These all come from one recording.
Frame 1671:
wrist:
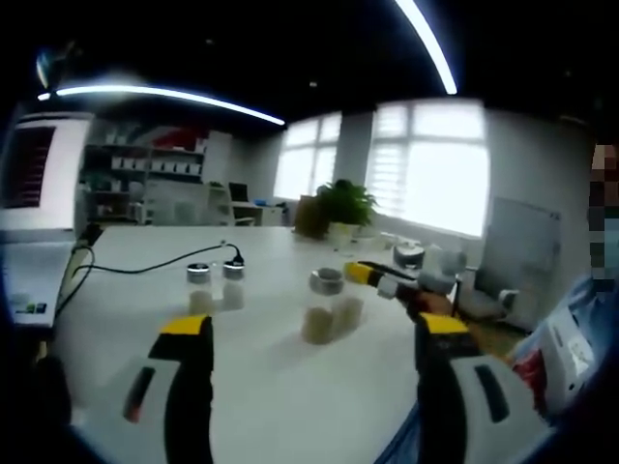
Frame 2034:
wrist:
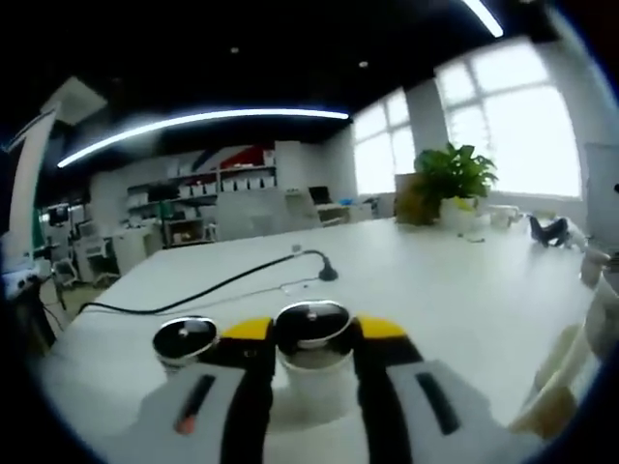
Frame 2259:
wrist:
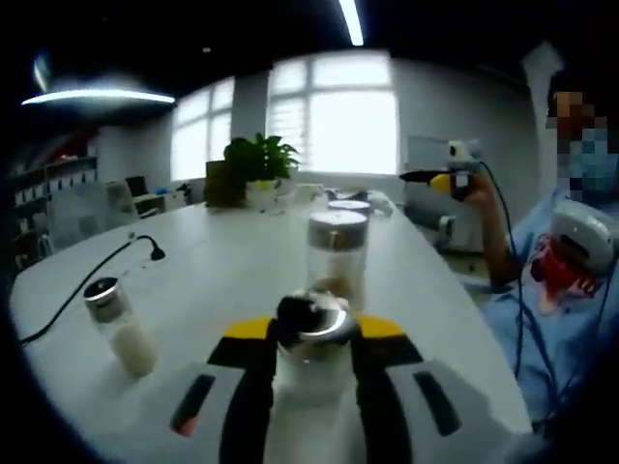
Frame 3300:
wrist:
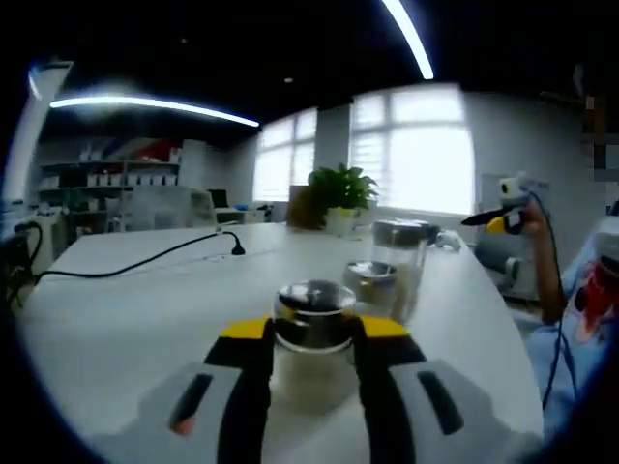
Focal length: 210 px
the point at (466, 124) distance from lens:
1.72 metres
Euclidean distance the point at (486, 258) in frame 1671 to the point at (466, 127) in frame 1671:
1.63 metres
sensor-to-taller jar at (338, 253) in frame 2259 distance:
0.17 metres
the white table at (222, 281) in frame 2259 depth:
0.30 metres
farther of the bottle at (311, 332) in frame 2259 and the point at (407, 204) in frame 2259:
the point at (407, 204) in frame 2259
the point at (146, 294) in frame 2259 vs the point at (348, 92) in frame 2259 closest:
the point at (146, 294) in frame 2259
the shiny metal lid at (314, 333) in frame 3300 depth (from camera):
0.08 metres
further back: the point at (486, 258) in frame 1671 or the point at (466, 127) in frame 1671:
the point at (466, 127) in frame 1671
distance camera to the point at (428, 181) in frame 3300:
2.14 metres
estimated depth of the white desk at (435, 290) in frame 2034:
0.28 metres
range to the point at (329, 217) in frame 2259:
0.18 metres
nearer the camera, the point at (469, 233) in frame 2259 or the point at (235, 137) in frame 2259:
the point at (469, 233) in frame 2259
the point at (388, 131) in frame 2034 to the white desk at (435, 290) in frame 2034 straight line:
3.49 metres
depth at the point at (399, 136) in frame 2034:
2.86 metres
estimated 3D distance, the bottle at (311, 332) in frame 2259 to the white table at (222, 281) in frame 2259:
0.25 metres
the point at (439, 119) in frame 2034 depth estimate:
2.02 metres
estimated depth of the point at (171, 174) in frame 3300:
3.79 metres
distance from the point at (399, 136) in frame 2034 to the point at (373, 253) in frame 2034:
3.09 metres
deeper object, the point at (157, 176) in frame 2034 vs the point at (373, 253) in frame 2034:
the point at (157, 176) in frame 2034
